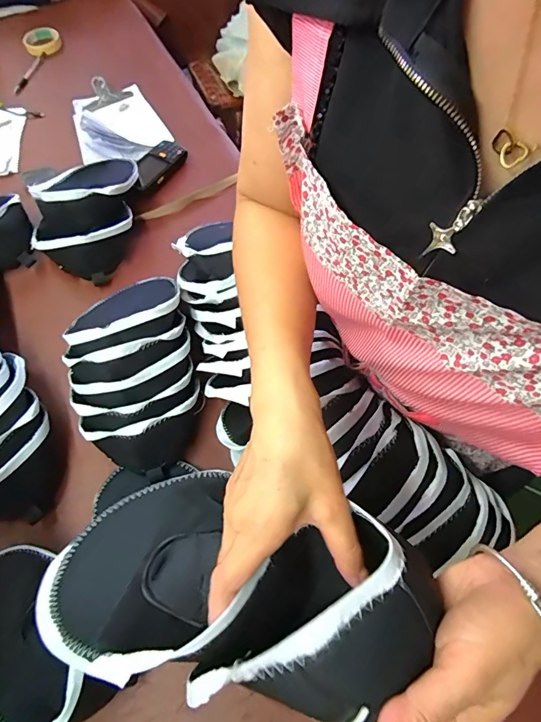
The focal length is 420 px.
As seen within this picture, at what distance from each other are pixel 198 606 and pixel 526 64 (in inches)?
15.86

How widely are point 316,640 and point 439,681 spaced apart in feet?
0.217

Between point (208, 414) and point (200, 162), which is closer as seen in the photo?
point (208, 414)

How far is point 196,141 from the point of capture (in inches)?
34.02

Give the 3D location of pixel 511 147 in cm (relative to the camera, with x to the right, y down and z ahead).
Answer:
(10.6, -9.3, 18.4)

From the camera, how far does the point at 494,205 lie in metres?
0.193

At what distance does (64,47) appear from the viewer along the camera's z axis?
99.2 cm

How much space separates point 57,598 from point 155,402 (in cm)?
23.1

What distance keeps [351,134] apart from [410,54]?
52 millimetres

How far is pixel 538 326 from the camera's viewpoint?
0.202 meters

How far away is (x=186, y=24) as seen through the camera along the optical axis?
47.22 inches

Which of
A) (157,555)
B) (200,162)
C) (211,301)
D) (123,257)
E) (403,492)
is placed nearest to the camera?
(157,555)

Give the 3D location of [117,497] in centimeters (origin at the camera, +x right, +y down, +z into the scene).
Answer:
(-20.5, 18.2, 56.1)

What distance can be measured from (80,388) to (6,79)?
844 millimetres

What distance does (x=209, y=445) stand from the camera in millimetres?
589

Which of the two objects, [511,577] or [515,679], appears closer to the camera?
[515,679]

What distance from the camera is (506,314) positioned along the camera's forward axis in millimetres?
209

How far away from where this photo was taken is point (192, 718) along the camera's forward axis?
0.461 meters

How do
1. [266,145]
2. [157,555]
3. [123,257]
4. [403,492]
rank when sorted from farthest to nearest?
[123,257]
[403,492]
[157,555]
[266,145]

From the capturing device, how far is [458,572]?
10.85 inches

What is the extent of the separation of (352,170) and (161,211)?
61.2cm

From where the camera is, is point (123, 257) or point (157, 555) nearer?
point (157, 555)

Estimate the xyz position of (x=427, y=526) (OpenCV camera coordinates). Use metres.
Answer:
(0.160, 0.168, 0.426)
